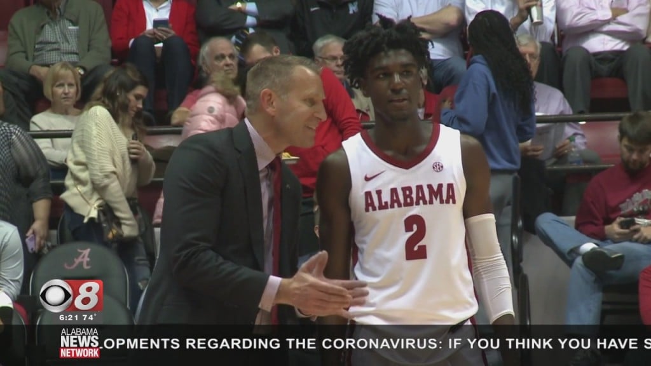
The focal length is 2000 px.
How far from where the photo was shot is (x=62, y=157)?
13.7 metres

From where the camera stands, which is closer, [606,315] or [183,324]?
[183,324]

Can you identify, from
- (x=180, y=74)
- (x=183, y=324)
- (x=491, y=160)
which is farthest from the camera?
(x=180, y=74)

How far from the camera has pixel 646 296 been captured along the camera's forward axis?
11.0 metres

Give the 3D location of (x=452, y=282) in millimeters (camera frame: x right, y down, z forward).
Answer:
(416, 325, 6520)

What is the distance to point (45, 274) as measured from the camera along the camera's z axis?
11.6m

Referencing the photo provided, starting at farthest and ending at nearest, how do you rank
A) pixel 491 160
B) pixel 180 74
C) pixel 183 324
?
pixel 180 74
pixel 491 160
pixel 183 324

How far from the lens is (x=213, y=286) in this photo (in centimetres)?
600

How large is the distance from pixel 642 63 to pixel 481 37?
4.01 metres

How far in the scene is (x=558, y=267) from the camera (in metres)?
13.2

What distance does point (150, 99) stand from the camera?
606 inches

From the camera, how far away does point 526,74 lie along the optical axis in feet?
35.8

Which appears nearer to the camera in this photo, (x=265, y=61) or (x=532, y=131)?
(x=265, y=61)

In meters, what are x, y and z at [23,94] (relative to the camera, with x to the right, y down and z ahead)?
(-2.31, -0.68, 15.26)

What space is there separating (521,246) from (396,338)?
525cm

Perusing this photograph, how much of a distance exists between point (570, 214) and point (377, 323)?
730 centimetres

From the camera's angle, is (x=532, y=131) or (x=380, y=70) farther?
(x=532, y=131)

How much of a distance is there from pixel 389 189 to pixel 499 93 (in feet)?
14.1

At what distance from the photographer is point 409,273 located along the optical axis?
648 cm

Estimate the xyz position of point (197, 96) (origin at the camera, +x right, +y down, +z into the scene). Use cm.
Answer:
(-89, -60, 1393)

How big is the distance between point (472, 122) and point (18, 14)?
6519 mm

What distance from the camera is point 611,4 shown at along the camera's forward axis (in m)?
15.5

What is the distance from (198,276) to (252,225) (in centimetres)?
36
